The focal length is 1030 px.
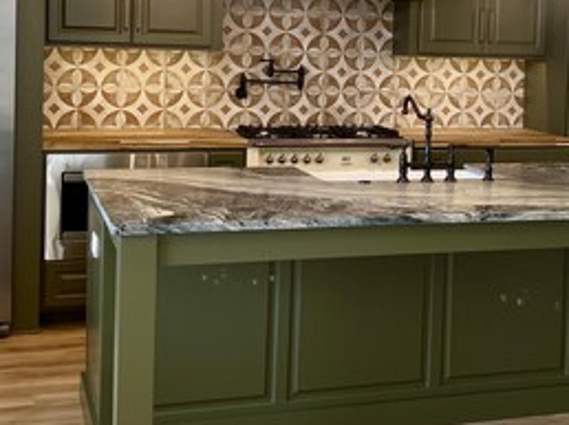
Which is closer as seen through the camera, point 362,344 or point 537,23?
point 362,344

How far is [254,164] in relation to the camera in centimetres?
515

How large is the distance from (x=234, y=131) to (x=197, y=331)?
7.52ft

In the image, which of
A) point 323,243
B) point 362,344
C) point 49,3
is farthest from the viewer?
point 49,3

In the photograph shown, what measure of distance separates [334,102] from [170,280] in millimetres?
2633

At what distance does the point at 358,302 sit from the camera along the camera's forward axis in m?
3.50

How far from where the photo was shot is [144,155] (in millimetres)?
4967

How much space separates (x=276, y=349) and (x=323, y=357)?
0.16 metres

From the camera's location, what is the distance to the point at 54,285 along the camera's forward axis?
5051 mm

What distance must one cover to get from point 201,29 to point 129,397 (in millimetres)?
2711

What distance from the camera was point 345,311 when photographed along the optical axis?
3.49 metres

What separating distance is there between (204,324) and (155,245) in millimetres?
600

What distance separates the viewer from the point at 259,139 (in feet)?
16.7

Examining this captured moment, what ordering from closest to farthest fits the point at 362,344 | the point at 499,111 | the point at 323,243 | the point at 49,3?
the point at 323,243 < the point at 362,344 < the point at 49,3 < the point at 499,111

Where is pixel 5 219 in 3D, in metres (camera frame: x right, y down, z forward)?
(-1.23, 0.02, 4.84)

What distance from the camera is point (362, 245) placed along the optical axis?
3026mm

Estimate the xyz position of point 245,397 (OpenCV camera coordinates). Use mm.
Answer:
(-118, 597, 3504)

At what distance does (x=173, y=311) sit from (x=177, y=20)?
227cm

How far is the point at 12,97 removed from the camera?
15.6 feet

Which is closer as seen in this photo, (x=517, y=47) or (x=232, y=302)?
(x=232, y=302)

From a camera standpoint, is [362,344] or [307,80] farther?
[307,80]

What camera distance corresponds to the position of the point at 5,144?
478 centimetres

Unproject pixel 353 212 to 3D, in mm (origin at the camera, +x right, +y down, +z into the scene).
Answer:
(202, -1, 3004)
